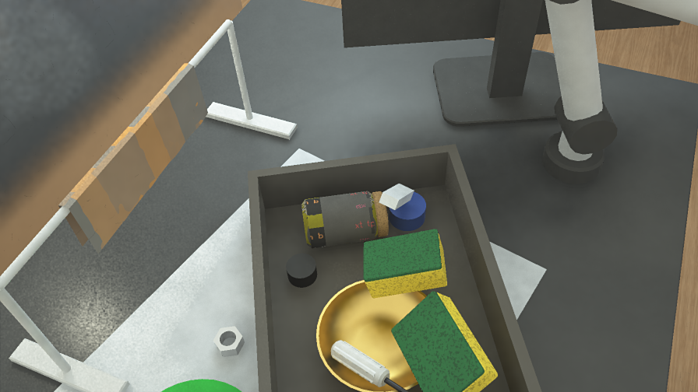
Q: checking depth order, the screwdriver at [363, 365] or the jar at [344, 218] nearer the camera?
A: The screwdriver
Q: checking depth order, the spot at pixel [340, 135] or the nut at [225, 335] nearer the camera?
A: The nut at [225, 335]
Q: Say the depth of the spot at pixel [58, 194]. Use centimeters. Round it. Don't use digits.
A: One hundred four centimetres
